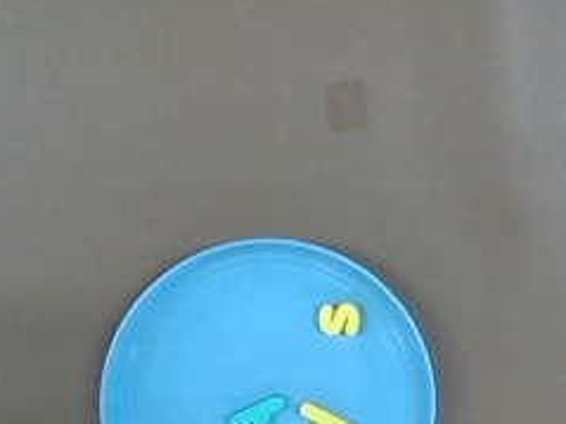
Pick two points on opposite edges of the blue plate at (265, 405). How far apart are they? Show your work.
True size ≈ 20.0 cm
Edges: (100, 405), (436, 405)
Apparent size = 436 − 100 = 336 px
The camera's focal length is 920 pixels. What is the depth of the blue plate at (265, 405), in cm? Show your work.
Distance from the camera = focal length × true size / apparent size = 920 × 20.0 / 336 = 54.8 cm
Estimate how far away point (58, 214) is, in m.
0.562
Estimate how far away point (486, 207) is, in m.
0.564
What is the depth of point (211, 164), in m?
0.562
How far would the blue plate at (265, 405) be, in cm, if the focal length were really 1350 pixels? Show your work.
Distance from the camera = focal length × true size / apparent size = 1350 × 20.0 / 336 = 80.4 cm
